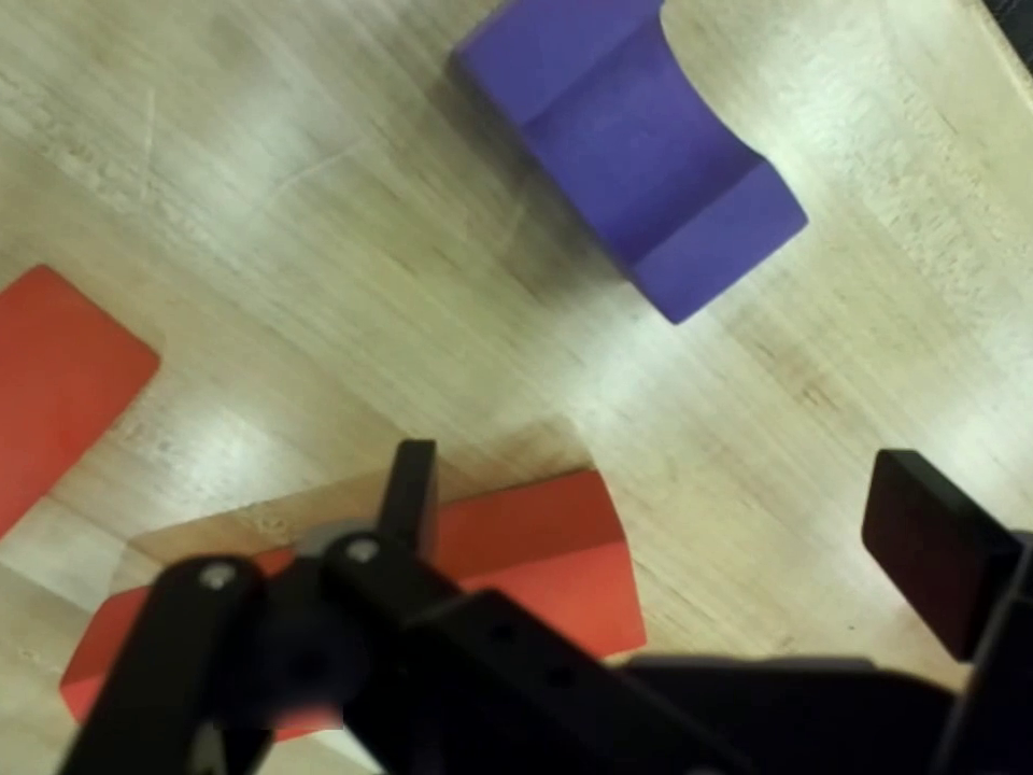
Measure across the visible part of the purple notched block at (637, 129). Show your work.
Real size ≈ 3.7 cm
Edges: (561, 191), (691, 86)
Apparent size = √((691 - 561)² + (191 - 86)²) = 167 px
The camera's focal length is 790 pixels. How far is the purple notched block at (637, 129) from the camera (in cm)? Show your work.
Depth = focal length · real size / apparent size = 790 · 3.7 / 167 = 17.5 cm
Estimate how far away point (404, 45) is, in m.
0.183
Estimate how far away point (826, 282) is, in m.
0.218
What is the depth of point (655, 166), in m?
0.179
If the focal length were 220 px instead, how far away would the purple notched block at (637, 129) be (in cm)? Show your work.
Depth = focal length · real size / apparent size = 220 · 3.7 / 167 = 4.9 cm
